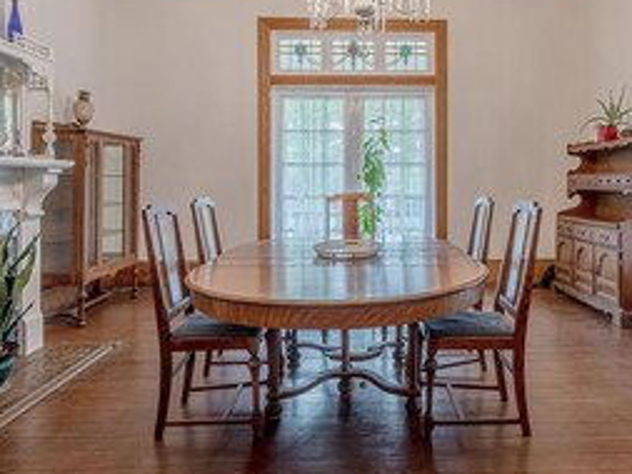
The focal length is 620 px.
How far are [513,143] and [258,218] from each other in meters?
2.64

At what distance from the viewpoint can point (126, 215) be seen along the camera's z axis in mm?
5691

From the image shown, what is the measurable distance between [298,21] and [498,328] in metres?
4.32

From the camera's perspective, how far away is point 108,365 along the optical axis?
3.74 meters

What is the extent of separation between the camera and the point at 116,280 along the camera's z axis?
6.16m

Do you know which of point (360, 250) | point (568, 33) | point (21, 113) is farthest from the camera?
point (568, 33)

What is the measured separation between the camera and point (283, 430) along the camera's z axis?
9.01ft

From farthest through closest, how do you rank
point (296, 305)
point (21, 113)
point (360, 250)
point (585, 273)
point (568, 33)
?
point (568, 33), point (585, 273), point (21, 113), point (360, 250), point (296, 305)

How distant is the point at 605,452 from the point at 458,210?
389 cm

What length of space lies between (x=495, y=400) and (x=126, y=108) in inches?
185

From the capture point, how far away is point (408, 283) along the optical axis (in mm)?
2272

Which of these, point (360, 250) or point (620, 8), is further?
point (620, 8)

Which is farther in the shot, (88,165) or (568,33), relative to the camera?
(568,33)

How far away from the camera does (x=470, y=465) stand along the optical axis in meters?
2.32

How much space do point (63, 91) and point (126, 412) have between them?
3.22m

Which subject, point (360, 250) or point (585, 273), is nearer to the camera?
point (360, 250)

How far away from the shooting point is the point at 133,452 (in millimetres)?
2595

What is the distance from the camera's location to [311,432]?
2700mm

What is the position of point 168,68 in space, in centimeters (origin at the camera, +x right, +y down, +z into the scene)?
(-138, -168, 615)

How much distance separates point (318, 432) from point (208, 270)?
817 mm

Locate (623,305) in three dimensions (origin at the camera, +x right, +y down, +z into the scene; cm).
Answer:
(219, 47, 419)

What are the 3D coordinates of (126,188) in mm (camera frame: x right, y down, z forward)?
(-1594, -465, 5648)

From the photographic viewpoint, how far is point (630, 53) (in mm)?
4809
